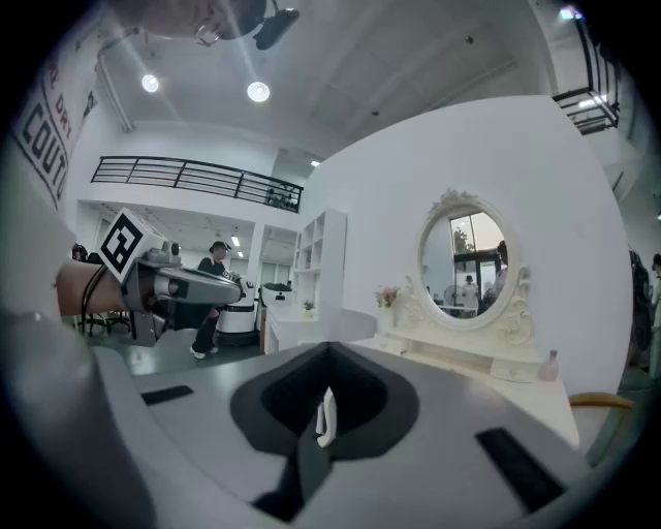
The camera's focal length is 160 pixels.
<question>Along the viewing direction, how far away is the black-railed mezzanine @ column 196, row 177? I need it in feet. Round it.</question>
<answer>8 feet</answer>
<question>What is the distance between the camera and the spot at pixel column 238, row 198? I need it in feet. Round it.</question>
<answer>9 feet</answer>
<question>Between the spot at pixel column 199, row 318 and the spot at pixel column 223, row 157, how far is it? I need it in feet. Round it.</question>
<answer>15 feet</answer>
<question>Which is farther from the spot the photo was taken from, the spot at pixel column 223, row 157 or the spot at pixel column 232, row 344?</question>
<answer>the spot at pixel column 223, row 157</answer>
